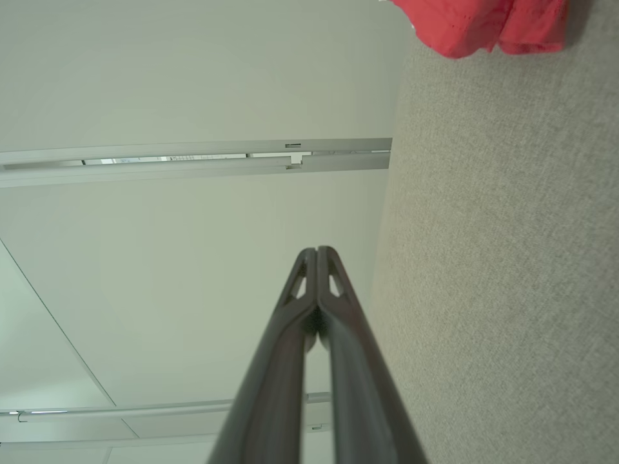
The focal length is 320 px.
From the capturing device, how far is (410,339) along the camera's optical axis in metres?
0.338

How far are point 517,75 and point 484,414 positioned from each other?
8.43 inches

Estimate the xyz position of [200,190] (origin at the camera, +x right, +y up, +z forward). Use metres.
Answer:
(-0.237, 0.089, 0.689)

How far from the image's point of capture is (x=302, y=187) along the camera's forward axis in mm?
695

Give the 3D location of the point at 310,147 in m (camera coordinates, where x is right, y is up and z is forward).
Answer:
(0.002, 0.172, 0.653)

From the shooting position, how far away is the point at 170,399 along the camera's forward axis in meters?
1.083

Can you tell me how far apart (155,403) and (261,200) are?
0.896 m

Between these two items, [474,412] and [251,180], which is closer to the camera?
[474,412]

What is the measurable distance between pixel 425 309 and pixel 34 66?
768 mm

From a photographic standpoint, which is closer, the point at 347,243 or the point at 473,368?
the point at 473,368

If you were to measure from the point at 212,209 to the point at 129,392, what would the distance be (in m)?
0.804

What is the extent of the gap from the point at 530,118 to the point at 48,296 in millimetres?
1096

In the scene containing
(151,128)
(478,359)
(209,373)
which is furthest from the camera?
(209,373)

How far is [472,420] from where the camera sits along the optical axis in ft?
0.754

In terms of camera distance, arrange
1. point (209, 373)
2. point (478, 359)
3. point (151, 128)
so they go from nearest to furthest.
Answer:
point (478, 359) → point (151, 128) → point (209, 373)

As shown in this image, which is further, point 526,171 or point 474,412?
point 474,412

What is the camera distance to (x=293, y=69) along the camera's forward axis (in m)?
0.575

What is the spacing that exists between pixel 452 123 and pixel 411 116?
3.10 inches

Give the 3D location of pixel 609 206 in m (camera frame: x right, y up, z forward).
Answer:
(0.117, 0.010, 0.121)

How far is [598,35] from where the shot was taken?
0.119 metres

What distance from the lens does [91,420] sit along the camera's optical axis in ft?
3.790

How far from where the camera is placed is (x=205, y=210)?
0.712 m

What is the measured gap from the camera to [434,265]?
267 millimetres
